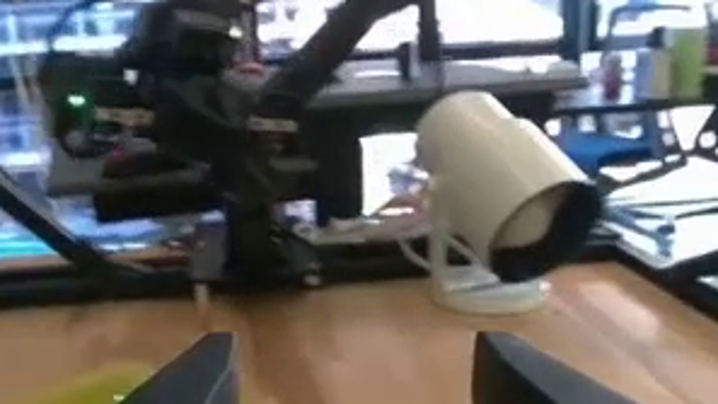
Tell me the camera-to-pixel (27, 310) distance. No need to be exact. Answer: It's about 71 centimeters away.
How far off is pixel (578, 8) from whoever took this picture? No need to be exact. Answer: Pixel (578, 8) sits about 382 centimeters away.
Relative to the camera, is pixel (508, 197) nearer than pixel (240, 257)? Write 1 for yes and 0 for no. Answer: 1
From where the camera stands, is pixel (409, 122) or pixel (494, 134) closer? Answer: Pixel (494, 134).
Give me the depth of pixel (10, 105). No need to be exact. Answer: Somewhere near 357 centimeters.
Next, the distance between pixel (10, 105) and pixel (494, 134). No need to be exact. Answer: approx 341 centimeters
